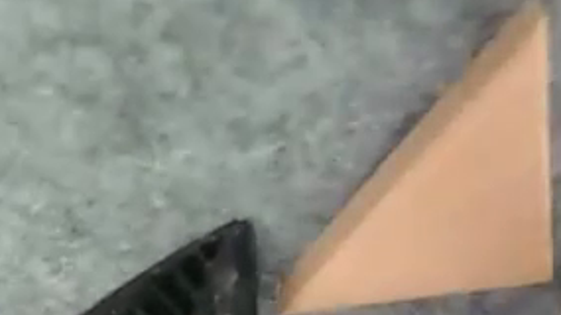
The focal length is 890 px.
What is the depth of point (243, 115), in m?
0.110
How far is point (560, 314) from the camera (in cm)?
12.3
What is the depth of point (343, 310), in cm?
12.2
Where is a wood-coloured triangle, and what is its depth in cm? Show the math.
Pixel: (459, 195)
Opposite edges: (397, 147), (548, 278)
Size in the image = √((548 − 397)² + (278 − 147)²) = 200 px
Real size ≈ 2.5 cm
Depth = focal length × real size / size in the image = 890 × 2.5 / 200 = 11.1 cm
